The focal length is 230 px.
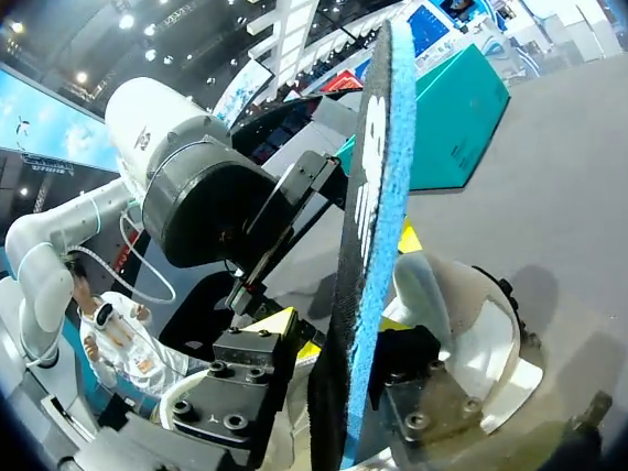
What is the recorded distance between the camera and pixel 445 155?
0.891ft

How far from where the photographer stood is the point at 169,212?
91mm

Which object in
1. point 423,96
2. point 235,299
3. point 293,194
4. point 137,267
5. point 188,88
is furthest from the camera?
point 188,88

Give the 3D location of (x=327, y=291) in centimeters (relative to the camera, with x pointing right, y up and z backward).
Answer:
(2.4, -9.9, -41.0)

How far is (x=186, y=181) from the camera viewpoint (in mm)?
92

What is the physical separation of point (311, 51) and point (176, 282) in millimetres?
7176

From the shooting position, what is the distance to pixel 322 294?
0.417 metres

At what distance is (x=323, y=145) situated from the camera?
245.1 cm

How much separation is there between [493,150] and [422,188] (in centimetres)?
14.9

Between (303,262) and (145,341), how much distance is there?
3.406ft

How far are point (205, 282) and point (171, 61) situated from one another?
5103mm

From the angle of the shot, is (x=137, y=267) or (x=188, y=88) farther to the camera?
(x=188, y=88)

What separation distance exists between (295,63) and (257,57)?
119.8cm

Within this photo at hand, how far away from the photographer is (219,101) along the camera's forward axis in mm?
5430

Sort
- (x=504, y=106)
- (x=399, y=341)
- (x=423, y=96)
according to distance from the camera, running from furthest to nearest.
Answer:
(x=504, y=106) → (x=423, y=96) → (x=399, y=341)

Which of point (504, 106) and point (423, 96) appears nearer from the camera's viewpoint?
point (423, 96)

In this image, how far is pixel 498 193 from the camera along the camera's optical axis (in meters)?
0.214

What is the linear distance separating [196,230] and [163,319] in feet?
9.885

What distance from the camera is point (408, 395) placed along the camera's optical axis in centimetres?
5.5

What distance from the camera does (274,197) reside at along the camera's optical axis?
0.486 feet

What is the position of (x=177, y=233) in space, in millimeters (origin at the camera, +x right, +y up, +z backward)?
(-65, 0, -98)

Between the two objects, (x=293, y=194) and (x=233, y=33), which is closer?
(x=293, y=194)

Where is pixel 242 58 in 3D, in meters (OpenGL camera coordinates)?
(-2.095, 4.928, -4.982)
